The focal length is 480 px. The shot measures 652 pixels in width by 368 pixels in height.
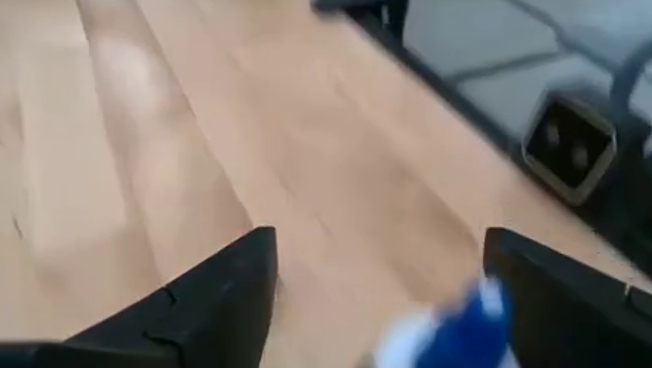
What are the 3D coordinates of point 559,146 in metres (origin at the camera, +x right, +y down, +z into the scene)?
(0.118, -0.019, 0.238)

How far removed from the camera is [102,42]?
35.0 centimetres

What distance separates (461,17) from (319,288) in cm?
229.7

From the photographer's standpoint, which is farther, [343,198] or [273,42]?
[273,42]

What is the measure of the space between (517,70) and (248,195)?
6.340ft

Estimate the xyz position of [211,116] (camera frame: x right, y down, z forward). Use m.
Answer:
(-0.069, -0.041, 0.292)

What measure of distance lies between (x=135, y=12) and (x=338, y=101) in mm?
198

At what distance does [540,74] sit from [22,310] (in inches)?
80.73

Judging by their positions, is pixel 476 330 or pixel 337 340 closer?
pixel 476 330

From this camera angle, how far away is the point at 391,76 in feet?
1.103

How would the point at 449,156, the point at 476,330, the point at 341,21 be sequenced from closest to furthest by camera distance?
1. the point at 476,330
2. the point at 449,156
3. the point at 341,21

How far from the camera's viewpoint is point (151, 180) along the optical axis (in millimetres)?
251

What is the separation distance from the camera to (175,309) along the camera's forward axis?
70 millimetres

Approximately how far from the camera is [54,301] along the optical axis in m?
0.198

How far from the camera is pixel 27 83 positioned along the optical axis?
308 millimetres

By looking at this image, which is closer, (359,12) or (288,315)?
(288,315)

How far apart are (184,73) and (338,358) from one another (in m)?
0.222

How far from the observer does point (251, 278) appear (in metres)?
0.088

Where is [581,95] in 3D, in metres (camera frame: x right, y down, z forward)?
(0.123, -0.043, 0.226)

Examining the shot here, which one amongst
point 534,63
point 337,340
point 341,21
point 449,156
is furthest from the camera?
point 534,63

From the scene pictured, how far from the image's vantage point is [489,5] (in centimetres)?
236.1

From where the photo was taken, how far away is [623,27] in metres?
0.553

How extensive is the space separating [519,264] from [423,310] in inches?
4.74
